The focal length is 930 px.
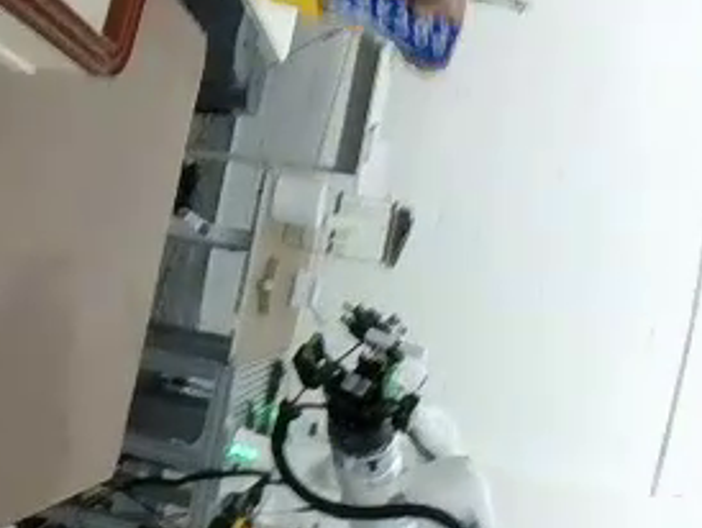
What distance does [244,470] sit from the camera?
285.7 cm

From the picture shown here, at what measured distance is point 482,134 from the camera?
4544mm

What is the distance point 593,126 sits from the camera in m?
4.485

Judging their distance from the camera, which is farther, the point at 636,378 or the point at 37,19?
the point at 636,378

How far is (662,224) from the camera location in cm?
440.2

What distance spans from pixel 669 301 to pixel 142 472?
9.129 feet

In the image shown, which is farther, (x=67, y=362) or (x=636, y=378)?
(x=636, y=378)

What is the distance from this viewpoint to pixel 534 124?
4.521 m

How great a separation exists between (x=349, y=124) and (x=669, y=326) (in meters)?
1.840

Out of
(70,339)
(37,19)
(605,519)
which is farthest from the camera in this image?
(605,519)

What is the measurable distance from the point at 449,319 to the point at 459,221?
0.474m

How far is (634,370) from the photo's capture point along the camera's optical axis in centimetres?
435.5

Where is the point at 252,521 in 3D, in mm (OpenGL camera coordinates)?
(-331, -890, -3115)

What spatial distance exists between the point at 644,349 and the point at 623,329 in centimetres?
14.2

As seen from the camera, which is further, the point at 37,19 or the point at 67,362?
the point at 67,362

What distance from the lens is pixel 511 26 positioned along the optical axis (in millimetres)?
4565

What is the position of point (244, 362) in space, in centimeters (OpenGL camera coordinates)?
(-32.6, -30.3, -284.0)

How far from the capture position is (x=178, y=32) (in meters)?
1.056

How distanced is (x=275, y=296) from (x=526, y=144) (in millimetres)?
2064

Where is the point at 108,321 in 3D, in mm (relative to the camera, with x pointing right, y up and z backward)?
(-272, -63, -1020)

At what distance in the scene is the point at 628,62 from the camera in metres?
4.481

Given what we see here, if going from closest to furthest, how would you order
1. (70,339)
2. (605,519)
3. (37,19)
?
(37,19)
(70,339)
(605,519)

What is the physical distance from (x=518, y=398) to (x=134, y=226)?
11.792 ft
